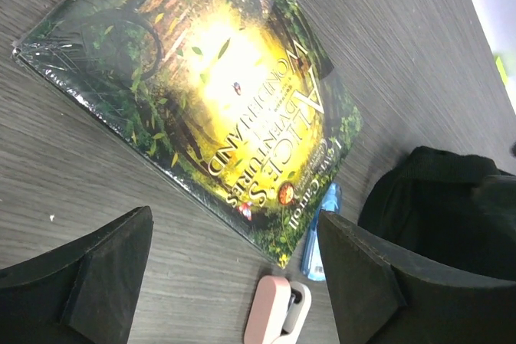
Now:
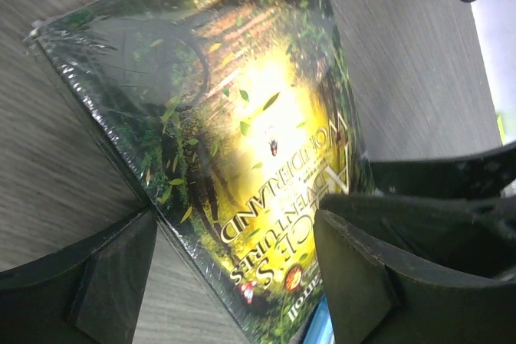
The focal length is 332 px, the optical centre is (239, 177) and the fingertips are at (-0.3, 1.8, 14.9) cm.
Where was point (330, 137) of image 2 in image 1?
[291, 65]
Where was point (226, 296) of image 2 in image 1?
[228, 218]
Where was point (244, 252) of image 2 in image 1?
[234, 180]
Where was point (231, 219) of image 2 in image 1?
[214, 155]
